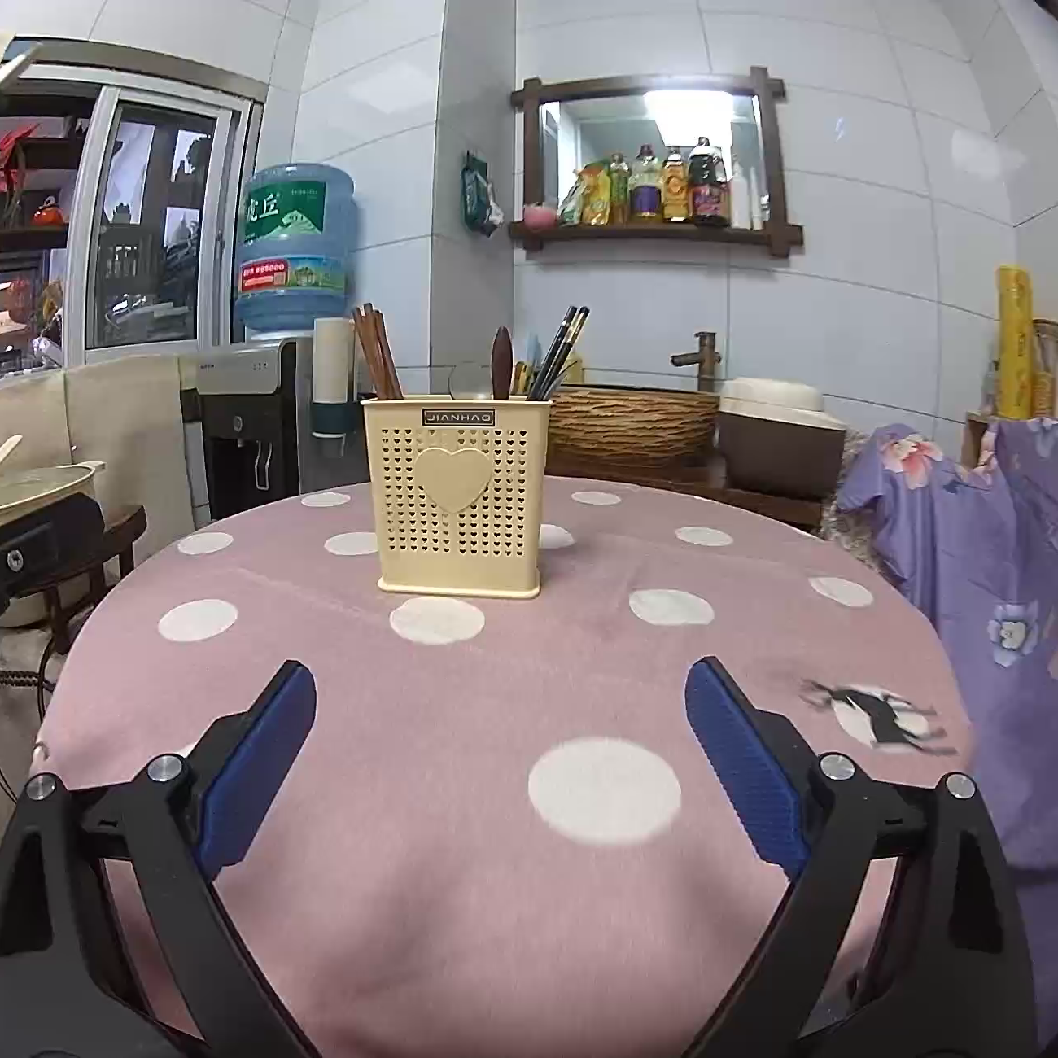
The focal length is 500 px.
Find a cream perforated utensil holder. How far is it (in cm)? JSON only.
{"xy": [456, 468], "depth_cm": 36.6}
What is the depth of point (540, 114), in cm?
107.6
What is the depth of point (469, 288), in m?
1.115
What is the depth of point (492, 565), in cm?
39.3
